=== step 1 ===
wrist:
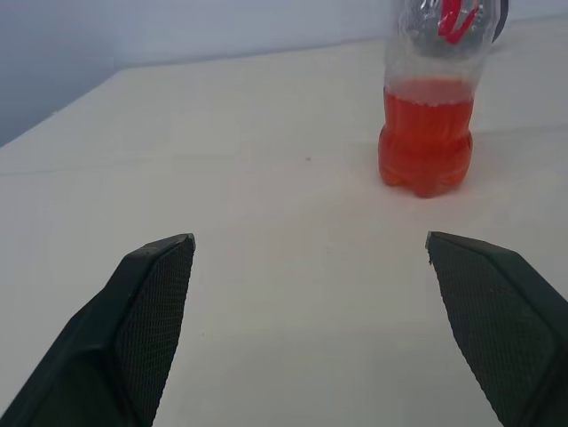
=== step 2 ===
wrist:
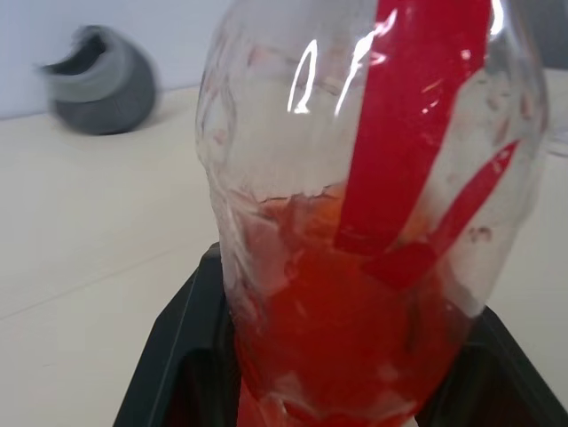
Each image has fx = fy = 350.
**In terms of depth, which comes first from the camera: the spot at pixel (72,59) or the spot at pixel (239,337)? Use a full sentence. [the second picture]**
Of the spot at pixel (72,59) and the spot at pixel (239,337), the lower depth value goes to the spot at pixel (239,337).

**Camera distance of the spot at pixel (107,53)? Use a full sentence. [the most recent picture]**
Along the camera's viewing axis, the spot at pixel (107,53) is 35.8cm out.

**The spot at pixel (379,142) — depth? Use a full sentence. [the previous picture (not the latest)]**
The spot at pixel (379,142) lies at roughly 23.6cm from the camera.

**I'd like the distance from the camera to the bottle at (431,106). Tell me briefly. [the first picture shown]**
The camera is separated from the bottle at (431,106) by 19.3cm.

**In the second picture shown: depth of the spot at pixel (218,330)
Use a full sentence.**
The range from the camera to the spot at pixel (218,330) is 6.1cm.

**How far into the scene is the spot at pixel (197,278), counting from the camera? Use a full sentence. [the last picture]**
The camera is separated from the spot at pixel (197,278) by 7.1cm.

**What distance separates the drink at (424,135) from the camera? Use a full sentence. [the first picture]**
In camera coordinates, the drink at (424,135) has a depth of 20.5cm.

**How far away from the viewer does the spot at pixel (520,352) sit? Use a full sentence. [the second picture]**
The picture puts the spot at pixel (520,352) at a depth of 6.4cm.

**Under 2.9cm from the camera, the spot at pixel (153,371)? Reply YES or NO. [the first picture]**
NO

